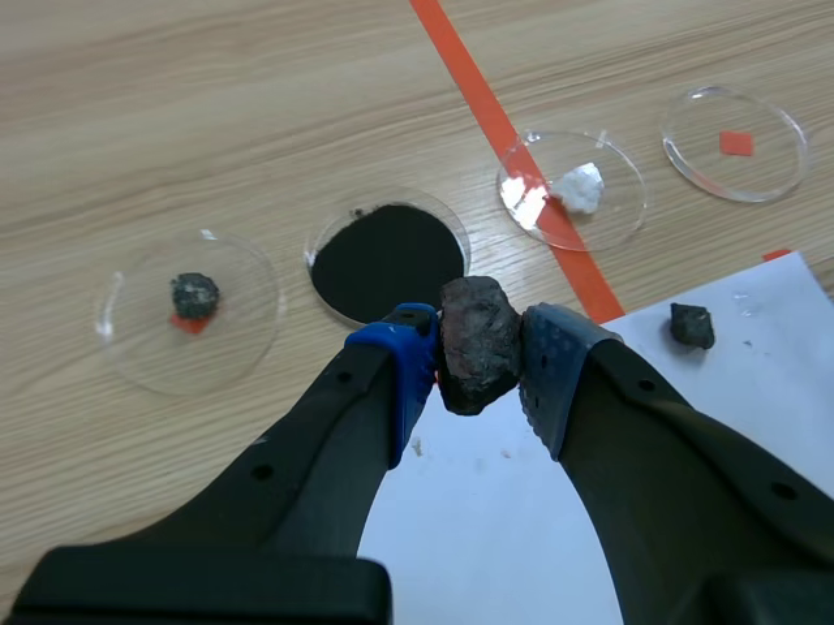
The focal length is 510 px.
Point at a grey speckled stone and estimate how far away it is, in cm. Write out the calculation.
Pixel: (478, 324)
Opposite edges: (480, 276), (480, 412)
Size in pixels = 412 - 276 = 136 px
Actual size ≈ 3.7 cm
Depth = focal length × actual size / size in pixels = 510 × 3.7 / 136 = 13.9 cm
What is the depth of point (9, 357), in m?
0.255
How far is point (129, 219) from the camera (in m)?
0.292
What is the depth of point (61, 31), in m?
0.351
